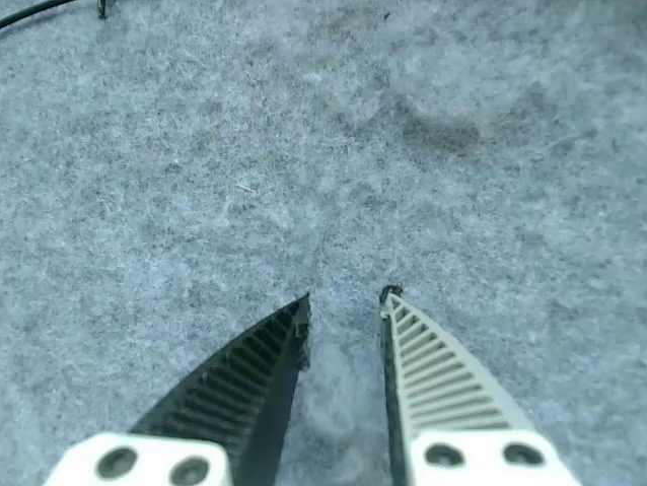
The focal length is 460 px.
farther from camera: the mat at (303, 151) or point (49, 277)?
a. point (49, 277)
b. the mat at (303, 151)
a
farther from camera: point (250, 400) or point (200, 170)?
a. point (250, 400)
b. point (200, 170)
b
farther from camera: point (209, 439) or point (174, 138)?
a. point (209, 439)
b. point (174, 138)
b
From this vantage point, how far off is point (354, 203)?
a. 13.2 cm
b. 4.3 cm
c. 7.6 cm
a
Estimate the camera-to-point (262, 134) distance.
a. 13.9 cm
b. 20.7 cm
a
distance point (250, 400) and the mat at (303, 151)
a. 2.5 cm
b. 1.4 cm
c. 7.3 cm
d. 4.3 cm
c
